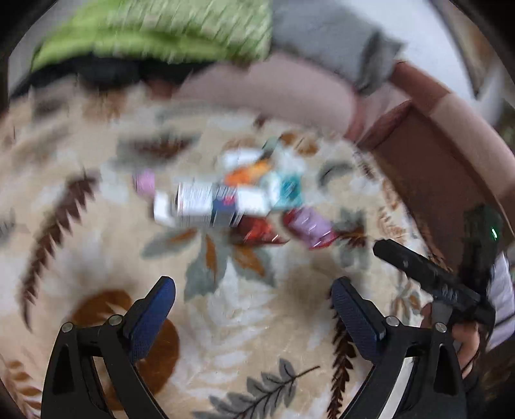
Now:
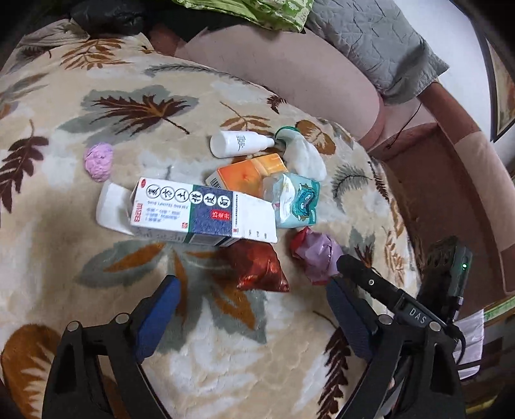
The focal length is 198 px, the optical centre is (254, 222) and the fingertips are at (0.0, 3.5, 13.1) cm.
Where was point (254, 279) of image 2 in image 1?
[256, 235]
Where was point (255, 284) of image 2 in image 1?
[256, 240]
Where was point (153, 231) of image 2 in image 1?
[190, 217]
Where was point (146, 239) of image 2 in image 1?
[185, 227]
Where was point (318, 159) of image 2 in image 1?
[297, 159]
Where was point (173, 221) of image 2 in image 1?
[202, 207]
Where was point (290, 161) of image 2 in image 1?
[275, 164]
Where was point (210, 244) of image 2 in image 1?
[227, 223]
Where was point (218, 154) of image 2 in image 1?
[224, 166]
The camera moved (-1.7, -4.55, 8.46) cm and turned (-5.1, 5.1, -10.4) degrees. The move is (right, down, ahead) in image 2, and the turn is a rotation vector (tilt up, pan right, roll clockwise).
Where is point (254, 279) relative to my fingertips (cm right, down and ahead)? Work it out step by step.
Same point in image 1: (256, 235)
Lens distortion: small
Corrected for the turn = (256, 235) rotated by (5.1, -5.1, 10.4) degrees = (238, 216)
Parallax in y = 216 - 279 = -63 px
Pixels from centre = 216 - 222 = -6 px
Depth = (focal length · move down - pixels from centre · move ahead) / parallax = (198 · (-4.55) - (-6) · 8.46) / (-63) = (-900.9 - (-50.76)) / (-63) = -850.14 / (-63) = 13.5 cm
Right of the camera = (x - centre x) · depth / focal length = (254 - 254) · 13.5 / 198 = 0.0 cm
Down from the camera = (y - centre y) · depth / focal length = (279 - 222) · 13.5 / 198 = 3.9 cm
Offset = (right, down, depth) - fingertips = (0.0, 3.9, 13.5) - (0.0, 3.5, 13.1) = (0.0, 0.4, 0.4) cm
Between the fingers? yes
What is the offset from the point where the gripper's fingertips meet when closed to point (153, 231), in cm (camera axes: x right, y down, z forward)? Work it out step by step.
Same point in image 1: (190, 217)
Lens distortion: small
Corrected for the turn = (190, 217) rotated by (5.1, -5.1, 10.4) degrees = (173, 185)
Parallax in y = 185 - 231 = -46 px
Pixels from centre = 185 - 222 = -37 px
Depth = (focal length · move down - pixels from centre · move ahead) / parallax = (198 · (-4.55) - (-37) · 8.46) / (-46) = (-900.9 - (-313.02)) / (-46) = -587.88 / (-46) = 12.8 cm
Right of the camera ≈ -7.2 cm
Down from the camera ≈ 0.6 cm
Offset = (right, down, depth) - fingertips = (-7.2, 0.6, 12.8) - (0.0, 3.5, 13.1) = (-7.2, -2.9, -0.3) cm
Between the fingers? no
